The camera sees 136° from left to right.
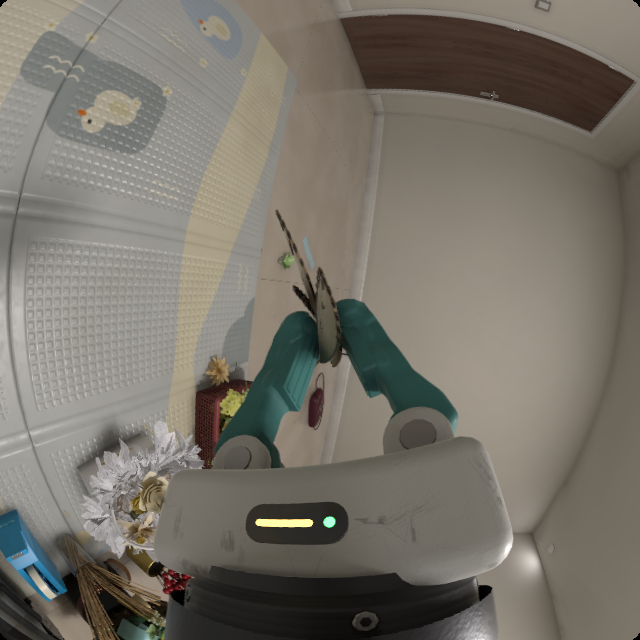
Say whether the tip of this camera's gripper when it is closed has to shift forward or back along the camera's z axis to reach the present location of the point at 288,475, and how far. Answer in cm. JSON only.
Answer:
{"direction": "back", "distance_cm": 7.7}

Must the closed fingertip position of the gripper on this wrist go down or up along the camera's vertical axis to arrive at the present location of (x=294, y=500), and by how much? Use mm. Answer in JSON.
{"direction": "down", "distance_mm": 31}

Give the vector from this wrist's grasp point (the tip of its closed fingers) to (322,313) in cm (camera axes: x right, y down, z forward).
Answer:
(-0.2, -0.4, -3.0)

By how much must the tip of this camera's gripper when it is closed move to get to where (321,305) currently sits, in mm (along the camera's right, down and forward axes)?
(-3, -7, -32)

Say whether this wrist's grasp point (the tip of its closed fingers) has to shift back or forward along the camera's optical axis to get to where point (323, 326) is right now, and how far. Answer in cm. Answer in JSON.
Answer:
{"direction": "back", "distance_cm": 2.8}

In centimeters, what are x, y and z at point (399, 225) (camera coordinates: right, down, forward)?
(64.0, -76.0, 201.8)

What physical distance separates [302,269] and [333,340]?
0.027 m

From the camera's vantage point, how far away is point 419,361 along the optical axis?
2046mm

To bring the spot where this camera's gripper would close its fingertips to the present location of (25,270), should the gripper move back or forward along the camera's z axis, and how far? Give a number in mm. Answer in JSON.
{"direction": "forward", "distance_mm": 105}

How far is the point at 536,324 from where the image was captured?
1683 mm

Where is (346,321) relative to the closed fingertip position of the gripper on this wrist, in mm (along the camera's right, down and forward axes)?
(7, -2, -19)

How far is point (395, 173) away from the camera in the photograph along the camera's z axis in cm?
198.3

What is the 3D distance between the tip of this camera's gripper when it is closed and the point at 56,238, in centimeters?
47.1

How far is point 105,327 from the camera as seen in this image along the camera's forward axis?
40.0 centimetres

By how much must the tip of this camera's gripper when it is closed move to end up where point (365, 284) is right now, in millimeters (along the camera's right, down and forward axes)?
(365, -290, 2029)

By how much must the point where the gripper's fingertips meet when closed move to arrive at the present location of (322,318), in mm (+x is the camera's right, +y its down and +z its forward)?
(-2, -3, -29)

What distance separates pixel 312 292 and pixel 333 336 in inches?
0.78

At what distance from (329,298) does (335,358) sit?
4.3 centimetres

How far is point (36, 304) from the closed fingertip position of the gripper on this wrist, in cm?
47.2

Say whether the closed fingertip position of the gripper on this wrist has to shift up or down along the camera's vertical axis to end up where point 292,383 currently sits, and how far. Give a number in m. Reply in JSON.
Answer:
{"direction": "down", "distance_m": 0.020}
